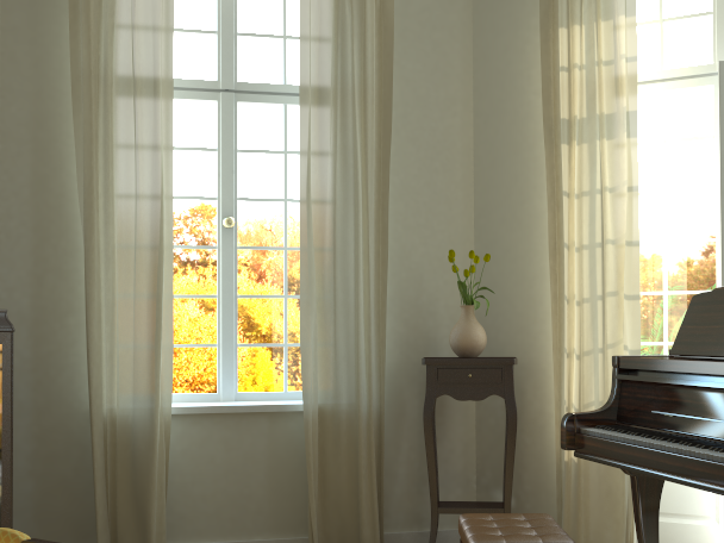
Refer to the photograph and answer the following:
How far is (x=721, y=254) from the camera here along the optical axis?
555 centimetres

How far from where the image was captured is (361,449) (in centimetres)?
585

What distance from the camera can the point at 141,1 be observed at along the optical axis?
18.9ft

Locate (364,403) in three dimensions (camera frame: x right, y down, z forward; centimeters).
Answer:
(2, 74, 590)

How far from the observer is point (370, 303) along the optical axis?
19.5 ft

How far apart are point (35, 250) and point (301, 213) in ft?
4.76

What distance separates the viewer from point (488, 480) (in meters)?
6.19

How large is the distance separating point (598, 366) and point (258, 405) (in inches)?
74.2

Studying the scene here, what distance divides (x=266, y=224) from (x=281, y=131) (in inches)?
22.5

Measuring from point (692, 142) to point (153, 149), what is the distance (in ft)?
9.86

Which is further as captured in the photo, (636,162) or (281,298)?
(281,298)

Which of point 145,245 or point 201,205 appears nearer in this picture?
point 145,245

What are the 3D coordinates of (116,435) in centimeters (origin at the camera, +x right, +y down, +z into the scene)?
(-132, 88, 564)

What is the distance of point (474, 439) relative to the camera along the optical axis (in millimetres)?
6244

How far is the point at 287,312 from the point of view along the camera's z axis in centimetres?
633

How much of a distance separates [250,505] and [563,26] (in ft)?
10.5

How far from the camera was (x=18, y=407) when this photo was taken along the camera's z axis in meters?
5.64

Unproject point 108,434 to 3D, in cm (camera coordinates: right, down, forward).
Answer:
(-135, 87, 561)

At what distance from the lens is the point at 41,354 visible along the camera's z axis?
569 centimetres

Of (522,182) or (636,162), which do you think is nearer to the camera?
(636,162)

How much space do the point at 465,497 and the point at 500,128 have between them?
219cm
